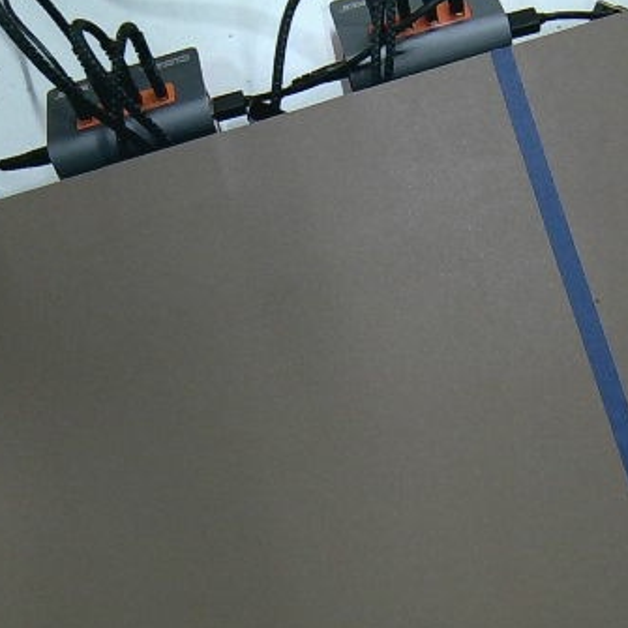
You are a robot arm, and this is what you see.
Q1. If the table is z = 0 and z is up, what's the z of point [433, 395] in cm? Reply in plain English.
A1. It's 0.0cm up.

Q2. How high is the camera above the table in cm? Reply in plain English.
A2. The camera is at 36.9cm.

